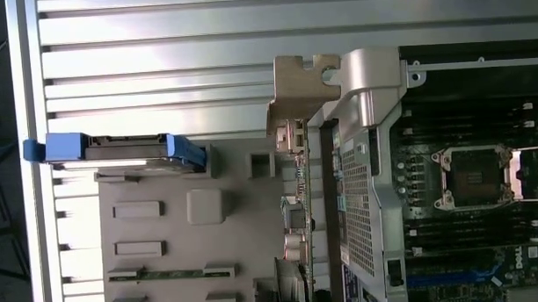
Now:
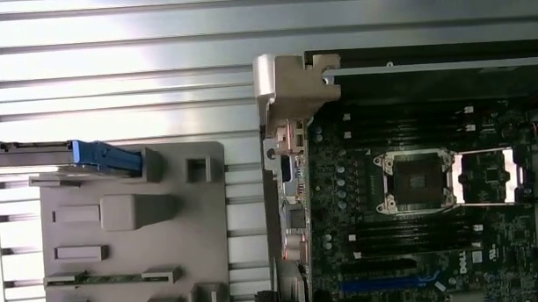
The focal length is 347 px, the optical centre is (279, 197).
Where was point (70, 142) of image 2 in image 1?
[162, 136]
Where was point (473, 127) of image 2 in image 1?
[532, 123]
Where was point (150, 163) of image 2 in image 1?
[212, 159]
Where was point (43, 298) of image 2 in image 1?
[101, 293]
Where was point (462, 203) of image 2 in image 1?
[520, 198]
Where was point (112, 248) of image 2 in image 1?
[170, 243]
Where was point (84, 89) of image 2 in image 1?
[142, 85]
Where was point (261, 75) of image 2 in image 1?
[354, 69]
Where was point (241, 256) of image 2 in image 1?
hidden
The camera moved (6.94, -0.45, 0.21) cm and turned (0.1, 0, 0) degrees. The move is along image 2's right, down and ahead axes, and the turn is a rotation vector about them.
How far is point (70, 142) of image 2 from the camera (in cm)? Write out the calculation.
In image 1: (162, 136)
Lens distortion: small
Corrected for the turn = (162, 136) rotated by (-0.1, 0, 0) degrees = (162, 137)
Disparity in x = 162 - 70 = 92 px
Pixels from centre = 162 - 279 = -117 px
Depth = (focal length * move right - pixels from centre * move ahead) / disparity = (347 * 6.94 - (-117) * 0.21) / 92 = (2408.18 - (-24.57)) / 92 = 2432.75 / 92 = 26.4 cm
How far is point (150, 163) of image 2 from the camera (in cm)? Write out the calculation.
In image 1: (212, 159)
Lens distortion: small
Corrected for the turn = (212, 159) rotated by (-0.1, 0, 0) degrees = (212, 160)
Disparity in x = 212 - 150 = 62 px
Pixels from centre = 212 - 279 = -67 px
Depth = (focal length * move right - pixels from centre * move ahead) / disparity = (347 * 6.94 - (-67) * 0.21) / 62 = (2408.18 - (-14.07)) / 62 = 2422.25 / 62 = 39.1 cm
